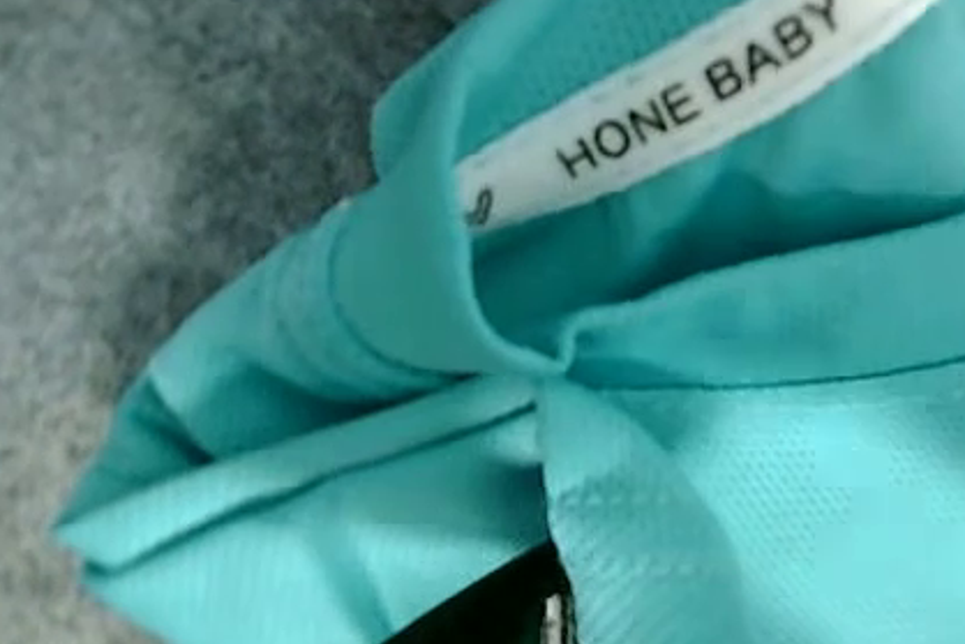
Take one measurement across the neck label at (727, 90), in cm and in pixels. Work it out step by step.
Actual size ≈ 1.2 cm
Edges: (690, 32), (751, 127)
Size in the image = sqrt((751 - 690)^2 + (127 - 32)^2) = 113 px
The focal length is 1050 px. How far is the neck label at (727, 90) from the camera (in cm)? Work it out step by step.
Distance = focal length * actual size / size in the image = 1050 * 1.2 / 113 = 11.2 cm
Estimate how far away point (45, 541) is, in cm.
13.4
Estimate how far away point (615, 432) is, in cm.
11.7
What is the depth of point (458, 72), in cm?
10.9
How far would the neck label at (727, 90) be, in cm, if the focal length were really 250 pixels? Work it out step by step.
Distance = focal length * actual size / size in the image = 250 * 1.2 / 113 = 2.7 cm
